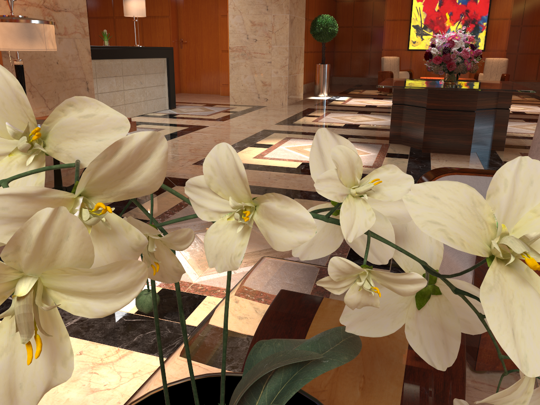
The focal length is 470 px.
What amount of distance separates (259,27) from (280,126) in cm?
339

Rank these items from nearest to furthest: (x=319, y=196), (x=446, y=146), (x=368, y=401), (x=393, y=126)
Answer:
(x=368, y=401)
(x=319, y=196)
(x=446, y=146)
(x=393, y=126)

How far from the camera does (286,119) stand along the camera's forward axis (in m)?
7.82

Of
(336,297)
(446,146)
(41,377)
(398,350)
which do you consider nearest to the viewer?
(41,377)

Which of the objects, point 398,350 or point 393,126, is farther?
point 393,126

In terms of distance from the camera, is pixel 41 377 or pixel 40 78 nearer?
pixel 41 377

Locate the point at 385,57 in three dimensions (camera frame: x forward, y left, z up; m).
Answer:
(12.72, -3.15, 3.43)

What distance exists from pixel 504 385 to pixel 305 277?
1.87ft

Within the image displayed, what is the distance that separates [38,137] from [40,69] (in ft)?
13.1

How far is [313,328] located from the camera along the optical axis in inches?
43.2

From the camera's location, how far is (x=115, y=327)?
195 cm

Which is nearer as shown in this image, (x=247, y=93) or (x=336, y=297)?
(x=336, y=297)

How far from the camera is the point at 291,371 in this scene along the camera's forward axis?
1.94 ft

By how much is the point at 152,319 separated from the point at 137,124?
5.54 meters

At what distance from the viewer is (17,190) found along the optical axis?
0.25 metres

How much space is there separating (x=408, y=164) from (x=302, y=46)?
6.44m

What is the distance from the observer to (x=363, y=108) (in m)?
9.42

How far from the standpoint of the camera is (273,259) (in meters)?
1.46

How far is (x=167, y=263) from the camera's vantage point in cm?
37

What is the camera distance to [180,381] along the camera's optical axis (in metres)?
0.69

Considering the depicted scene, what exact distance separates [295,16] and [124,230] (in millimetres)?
10017

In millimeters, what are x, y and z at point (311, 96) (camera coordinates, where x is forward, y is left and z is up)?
(11787, -1058, 2209)

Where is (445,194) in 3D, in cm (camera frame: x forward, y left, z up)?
(31, -12, -1)
